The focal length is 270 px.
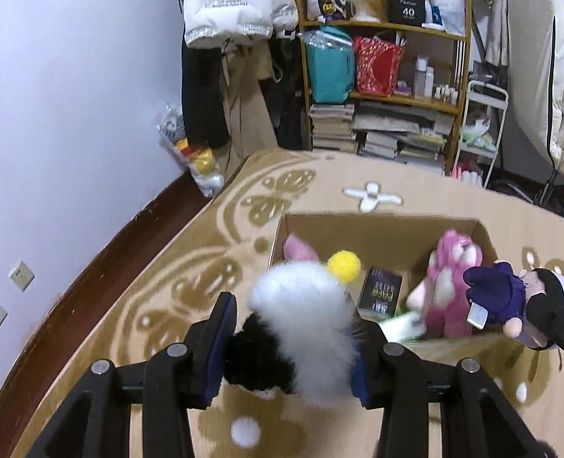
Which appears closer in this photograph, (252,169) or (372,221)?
(372,221)

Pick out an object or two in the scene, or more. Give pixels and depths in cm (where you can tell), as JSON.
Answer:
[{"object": "pink bear plush", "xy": [453, 286], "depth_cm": 21.7}, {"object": "fluffy black-and-white plush", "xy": [302, 329], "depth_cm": 8.4}, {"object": "cluttered wooden shelf", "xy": [384, 78], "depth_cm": 90.8}, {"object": "lilac wall", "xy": [51, 121]}, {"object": "open cardboard box", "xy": [375, 229], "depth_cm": 29.2}, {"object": "white cart", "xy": [483, 130], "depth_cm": 85.3}]

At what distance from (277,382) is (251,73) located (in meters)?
1.15

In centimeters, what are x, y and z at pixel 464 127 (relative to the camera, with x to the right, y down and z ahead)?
(78.5, -44.0, 89.1)

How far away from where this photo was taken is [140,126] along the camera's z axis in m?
0.98

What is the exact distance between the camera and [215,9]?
595 mm

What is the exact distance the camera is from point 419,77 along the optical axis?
2.966 feet

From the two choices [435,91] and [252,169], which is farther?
[435,91]

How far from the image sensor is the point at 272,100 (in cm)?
116.1

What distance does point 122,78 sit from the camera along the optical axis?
0.81m

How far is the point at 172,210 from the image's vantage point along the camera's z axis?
1.29m

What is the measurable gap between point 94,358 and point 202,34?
0.85 meters

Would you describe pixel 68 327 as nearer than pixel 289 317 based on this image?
No

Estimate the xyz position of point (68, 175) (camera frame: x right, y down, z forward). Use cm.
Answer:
(-80.2, -20.3, 75.2)

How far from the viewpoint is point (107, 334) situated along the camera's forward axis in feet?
1.06

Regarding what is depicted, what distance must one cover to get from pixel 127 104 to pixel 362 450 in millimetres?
1250

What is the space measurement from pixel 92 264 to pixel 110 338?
82.1cm

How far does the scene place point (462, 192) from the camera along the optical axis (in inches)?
18.78
